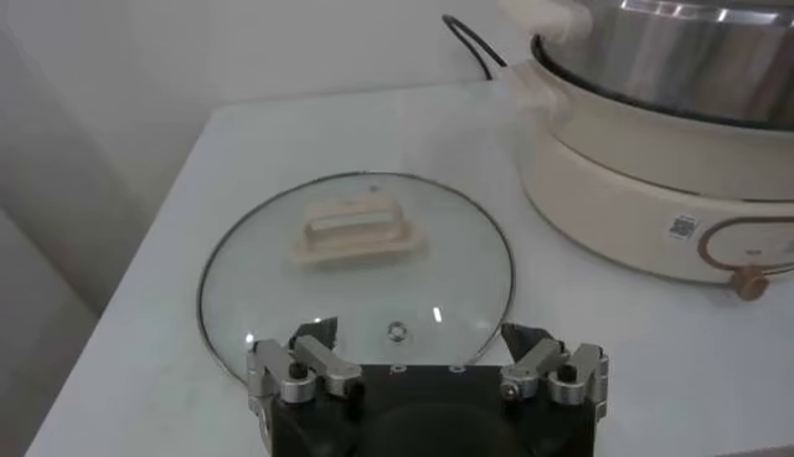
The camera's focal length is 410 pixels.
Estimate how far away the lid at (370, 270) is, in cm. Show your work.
Real size ≈ 27.1 cm
Edges: (202, 281), (511, 261)
Size in pixels = √((511 - 202)² + (281 - 261)²) = 310 px
Distance = focal length × real size / size in pixels = 410 × 27.1 / 310 = 35.8 cm
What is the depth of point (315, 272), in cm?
35.2
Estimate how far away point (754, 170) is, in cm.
26.6
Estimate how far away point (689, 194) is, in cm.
29.2
